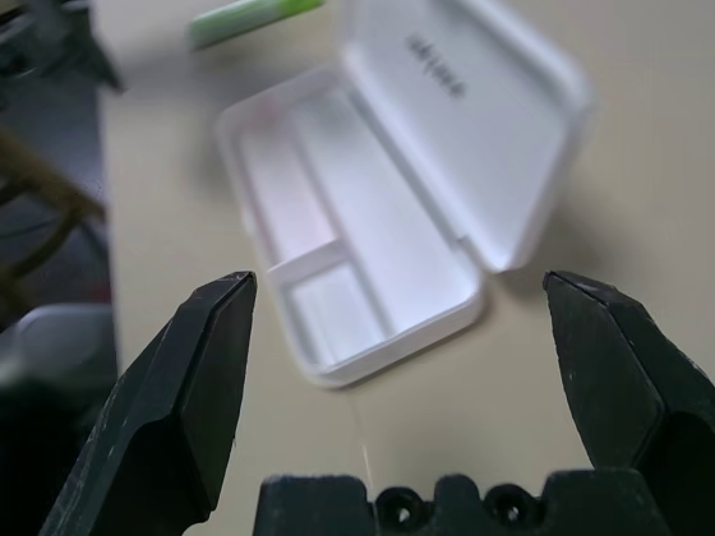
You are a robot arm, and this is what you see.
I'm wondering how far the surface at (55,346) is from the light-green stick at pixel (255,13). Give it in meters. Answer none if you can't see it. 0.313
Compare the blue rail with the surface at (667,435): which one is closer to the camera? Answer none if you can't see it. none
